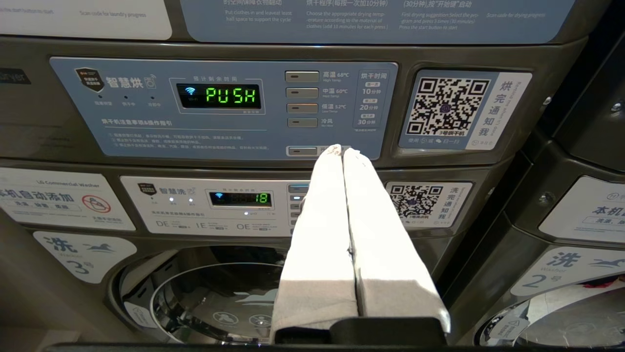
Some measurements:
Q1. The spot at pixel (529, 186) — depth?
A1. approximately 42.1 cm

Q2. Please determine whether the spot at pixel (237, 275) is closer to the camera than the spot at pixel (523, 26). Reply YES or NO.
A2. NO

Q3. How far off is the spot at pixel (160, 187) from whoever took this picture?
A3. approximately 35.6 cm

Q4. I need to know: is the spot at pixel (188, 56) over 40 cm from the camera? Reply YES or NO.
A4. NO

